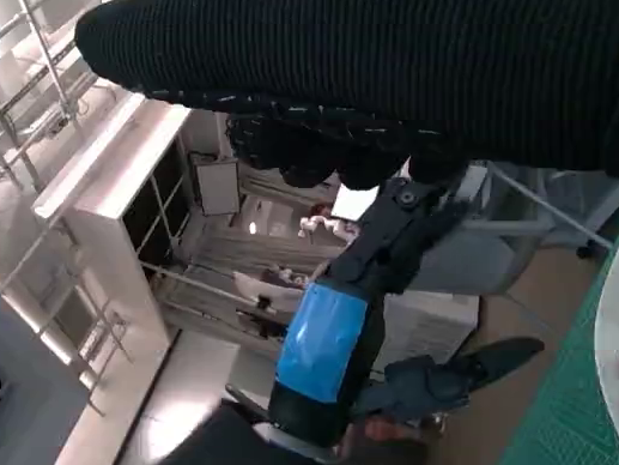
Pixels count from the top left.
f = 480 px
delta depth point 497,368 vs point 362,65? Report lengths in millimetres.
186 mm
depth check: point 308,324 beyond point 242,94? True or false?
true
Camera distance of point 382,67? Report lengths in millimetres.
73 mm
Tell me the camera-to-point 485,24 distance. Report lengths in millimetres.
66 mm
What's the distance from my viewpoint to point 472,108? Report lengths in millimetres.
71 mm
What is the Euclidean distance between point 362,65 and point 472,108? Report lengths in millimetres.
18 mm
